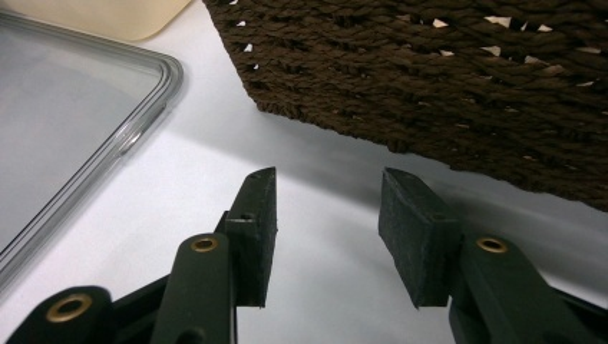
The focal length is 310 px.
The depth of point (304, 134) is 0.16 m.
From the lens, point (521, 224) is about 0.12 m away.
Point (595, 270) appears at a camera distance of 0.11 m.
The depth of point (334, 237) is 0.13 m.
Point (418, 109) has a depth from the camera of 0.12 m.
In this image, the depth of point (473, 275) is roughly 0.06 m.
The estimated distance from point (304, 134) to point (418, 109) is 0.06 m.
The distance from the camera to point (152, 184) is 0.16 m.
